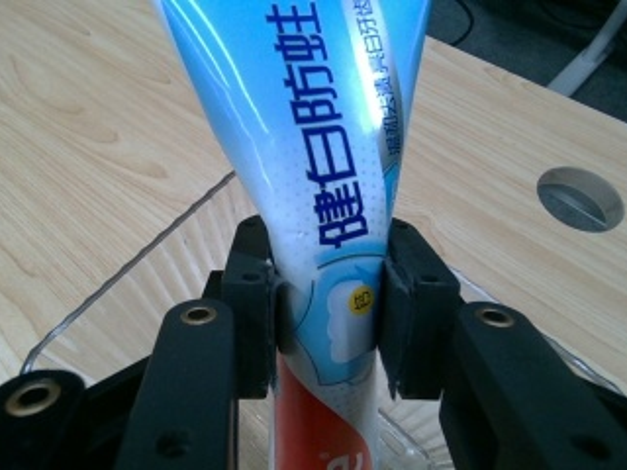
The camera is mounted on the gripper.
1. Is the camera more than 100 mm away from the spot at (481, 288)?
yes
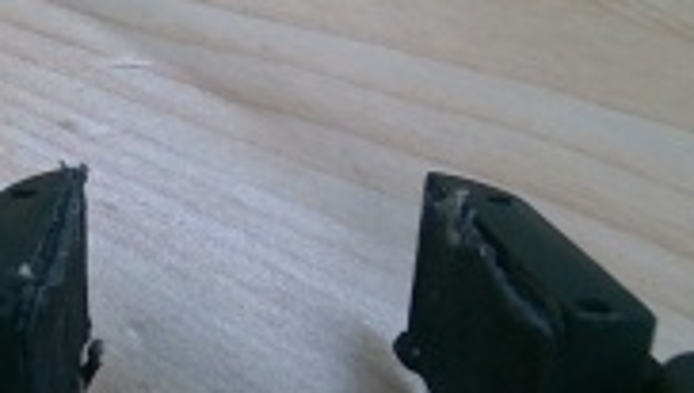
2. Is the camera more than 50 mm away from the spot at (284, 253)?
yes
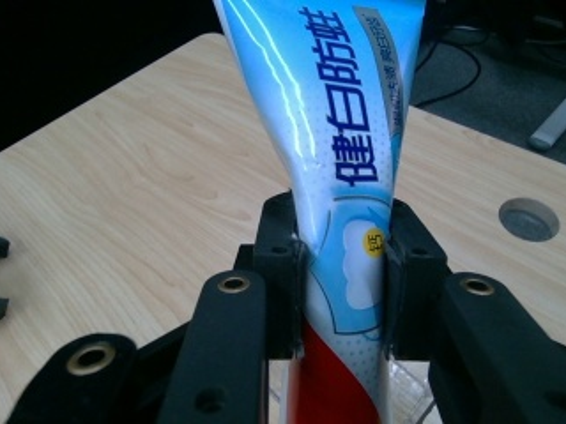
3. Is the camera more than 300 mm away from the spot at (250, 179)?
yes
